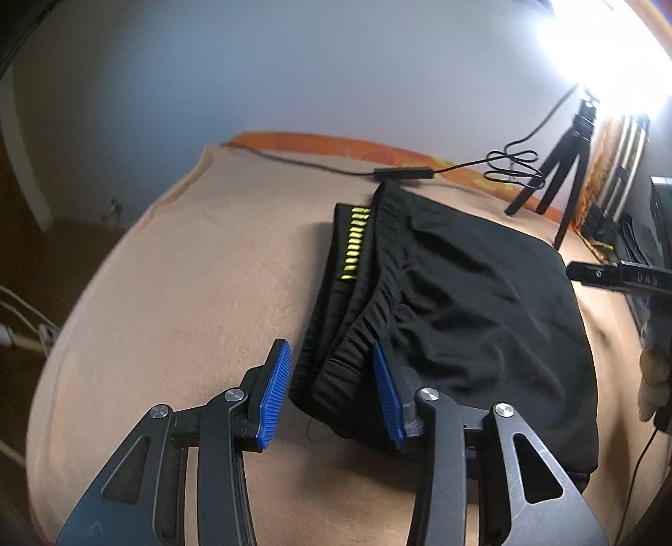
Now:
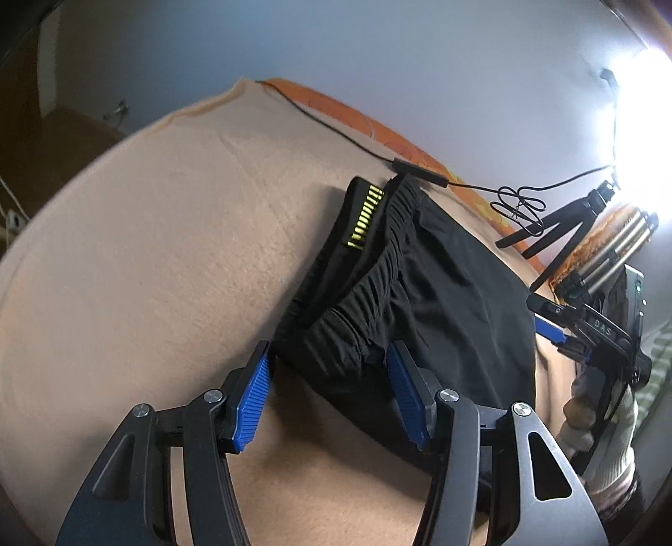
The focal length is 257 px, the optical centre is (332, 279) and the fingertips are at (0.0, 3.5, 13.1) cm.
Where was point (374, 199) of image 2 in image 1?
[360, 221]
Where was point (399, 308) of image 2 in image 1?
[409, 331]
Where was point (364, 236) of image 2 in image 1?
[357, 264]
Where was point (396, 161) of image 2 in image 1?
[377, 172]
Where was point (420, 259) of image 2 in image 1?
[424, 265]
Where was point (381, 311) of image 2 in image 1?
[386, 343]
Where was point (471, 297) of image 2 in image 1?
[491, 280]
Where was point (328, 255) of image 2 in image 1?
[326, 295]
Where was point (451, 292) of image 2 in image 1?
[468, 284]
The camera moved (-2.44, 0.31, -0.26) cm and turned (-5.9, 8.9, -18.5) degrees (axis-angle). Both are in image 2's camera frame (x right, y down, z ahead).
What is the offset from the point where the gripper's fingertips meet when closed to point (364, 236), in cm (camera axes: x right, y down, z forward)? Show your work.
Same point in image 1: (357, 264)
Lens distortion: small
With the camera's turn undone = (357, 264) rotated by (5.9, -8.9, 18.5) degrees = (325, 240)
Shift in x = 325 - 364 = -39 px
Pixels from centre = 325 - 332 = -7 px
Depth = (focal length * move right - pixels from centre * move ahead) / shift = (257 * (-2.44) - (-7) * (-0.26)) / (-39) = (-627.08 - 1.82) / (-39) = -628.9 / (-39) = 16.1 cm
Right of the camera = (x - centre x) * depth / focal length = (364 - 332) * 16.1 / 257 = 2.0 cm
Down from the camera = (y - centre y) * depth / focal length = (236 - 279) * 16.1 / 257 = -2.7 cm
Offset = (right, down, depth) - fingertips = (2.0, -2.7, 16.1) - (0.0, 3.5, 13.1) = (2.0, -6.2, 3.0) cm
Between the fingers? no
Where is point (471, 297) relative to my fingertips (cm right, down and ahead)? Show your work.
Same point in image 1: (491, 280)
Lens distortion: too large to triangulate
Depth by eye ≈ 19.6 cm
Right of the camera ≈ 11.9 cm
Down from the camera ≈ 1.5 cm
Offset = (right, down, depth) - fingertips = (11.9, 1.5, 19.6) - (0.0, 3.5, 13.1) = (11.9, -2.0, 6.5) cm
Between the fingers? no
